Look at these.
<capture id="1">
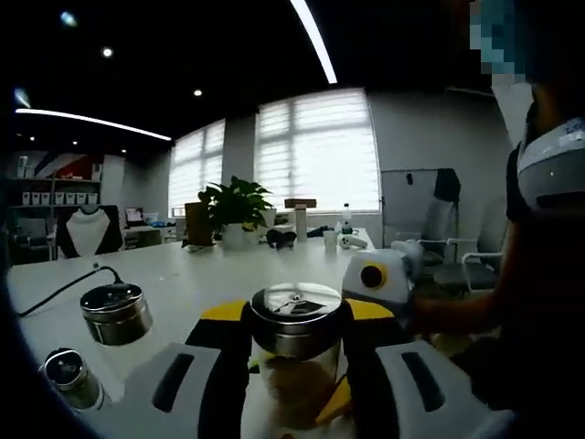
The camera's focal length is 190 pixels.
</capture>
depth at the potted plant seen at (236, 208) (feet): 3
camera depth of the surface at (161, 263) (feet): 2
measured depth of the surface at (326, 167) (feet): 8
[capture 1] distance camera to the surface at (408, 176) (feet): 6
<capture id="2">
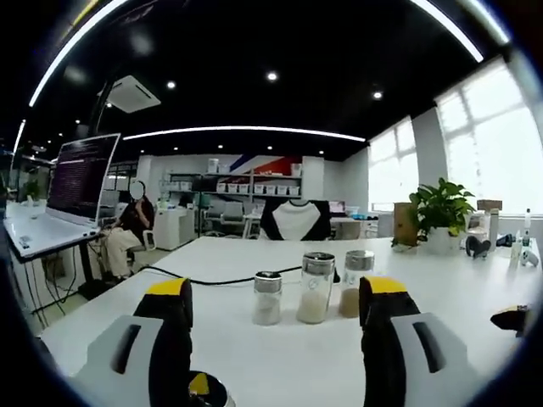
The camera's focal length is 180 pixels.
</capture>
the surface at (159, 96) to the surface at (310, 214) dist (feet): 10
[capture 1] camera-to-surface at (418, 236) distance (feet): 6
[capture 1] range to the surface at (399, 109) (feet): 6
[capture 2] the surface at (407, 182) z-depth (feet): 9
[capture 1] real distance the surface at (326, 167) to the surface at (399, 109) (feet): 4
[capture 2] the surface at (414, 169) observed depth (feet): 8
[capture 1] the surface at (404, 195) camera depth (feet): 6
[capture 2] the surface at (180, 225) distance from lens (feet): 11
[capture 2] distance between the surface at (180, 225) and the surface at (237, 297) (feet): 12
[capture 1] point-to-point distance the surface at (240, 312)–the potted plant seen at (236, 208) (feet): 3
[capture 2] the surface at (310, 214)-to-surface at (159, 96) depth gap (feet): 3
